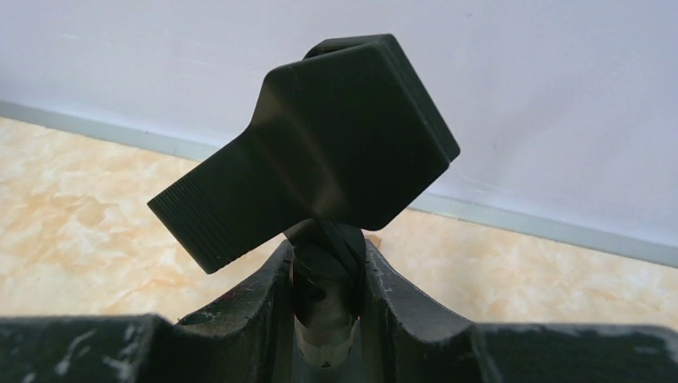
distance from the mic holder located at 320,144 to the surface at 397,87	0.9 in
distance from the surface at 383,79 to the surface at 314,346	3.5 in
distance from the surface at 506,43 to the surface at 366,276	8.2 in
